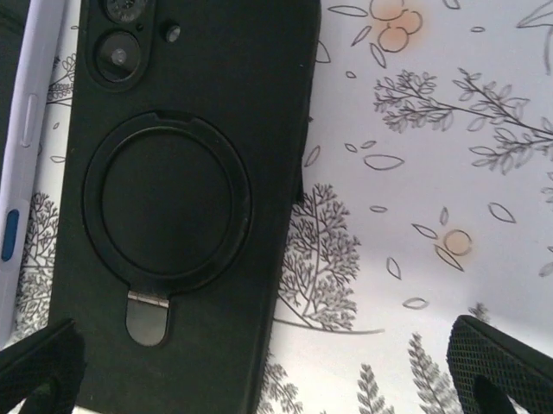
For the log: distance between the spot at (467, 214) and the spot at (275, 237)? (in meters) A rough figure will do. 0.06
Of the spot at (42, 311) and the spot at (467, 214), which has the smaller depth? spot at (467, 214)
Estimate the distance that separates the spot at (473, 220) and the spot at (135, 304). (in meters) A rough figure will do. 0.11
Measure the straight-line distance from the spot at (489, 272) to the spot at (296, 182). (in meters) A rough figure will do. 0.06
